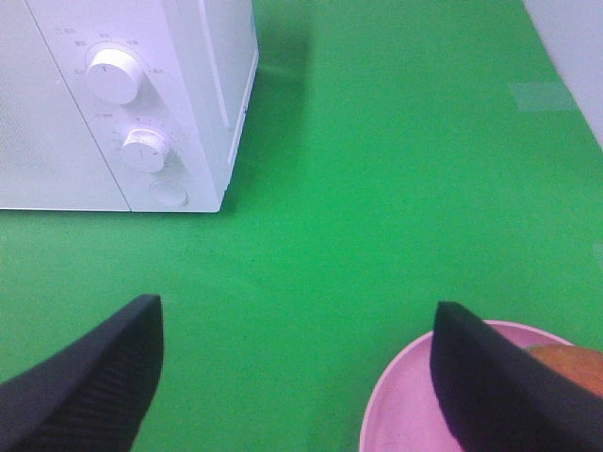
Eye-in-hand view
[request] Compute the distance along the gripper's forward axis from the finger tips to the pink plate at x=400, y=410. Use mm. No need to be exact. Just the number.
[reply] 174
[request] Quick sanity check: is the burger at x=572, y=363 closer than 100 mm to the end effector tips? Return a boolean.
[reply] false
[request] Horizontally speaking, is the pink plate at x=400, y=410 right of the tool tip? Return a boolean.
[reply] true
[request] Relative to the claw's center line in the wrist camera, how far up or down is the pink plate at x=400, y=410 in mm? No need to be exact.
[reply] down by 194
